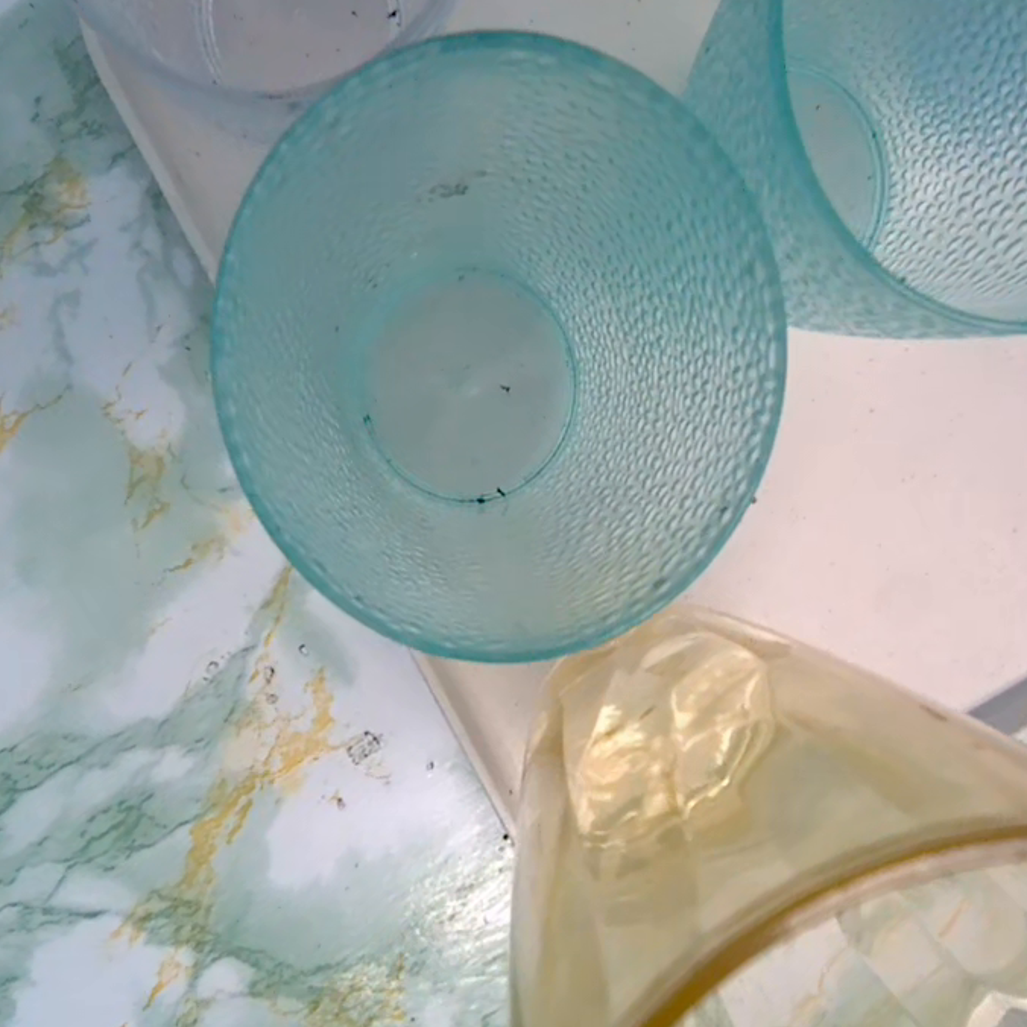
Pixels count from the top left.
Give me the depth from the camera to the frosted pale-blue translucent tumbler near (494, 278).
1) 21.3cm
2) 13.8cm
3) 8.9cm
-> 2
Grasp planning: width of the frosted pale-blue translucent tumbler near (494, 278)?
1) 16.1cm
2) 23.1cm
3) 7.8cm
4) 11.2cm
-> 3
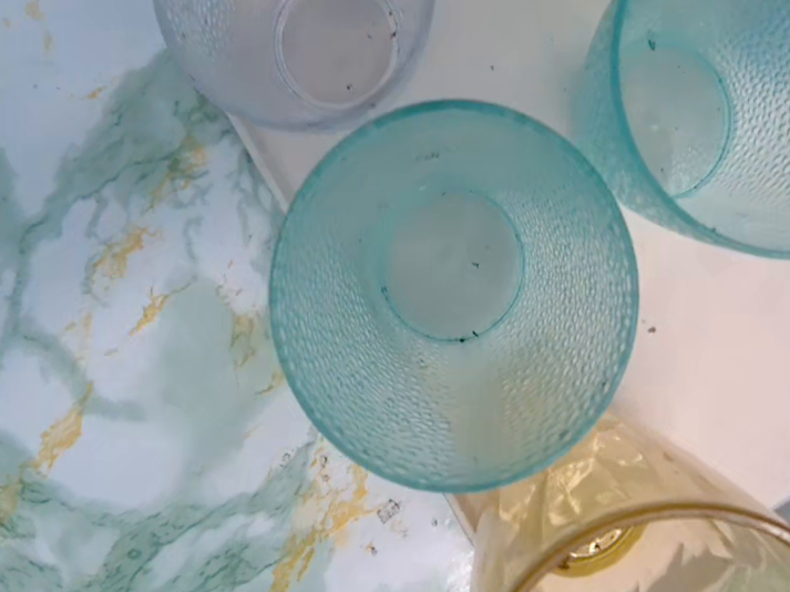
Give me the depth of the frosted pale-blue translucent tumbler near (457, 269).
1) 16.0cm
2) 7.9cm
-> 1
